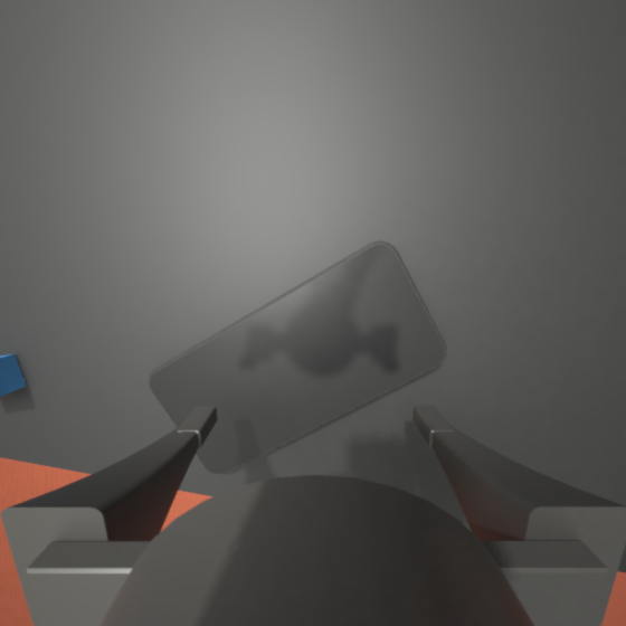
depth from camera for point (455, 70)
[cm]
Depth: 12.7 cm.
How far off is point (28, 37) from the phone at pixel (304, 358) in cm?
About 21.2 cm, straight-line.
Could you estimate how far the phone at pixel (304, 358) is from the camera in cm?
Roughly 14.5 cm.
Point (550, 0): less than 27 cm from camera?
Yep.
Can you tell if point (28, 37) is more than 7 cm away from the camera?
Yep.
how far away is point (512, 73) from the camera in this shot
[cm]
About 12.7 cm from the camera.
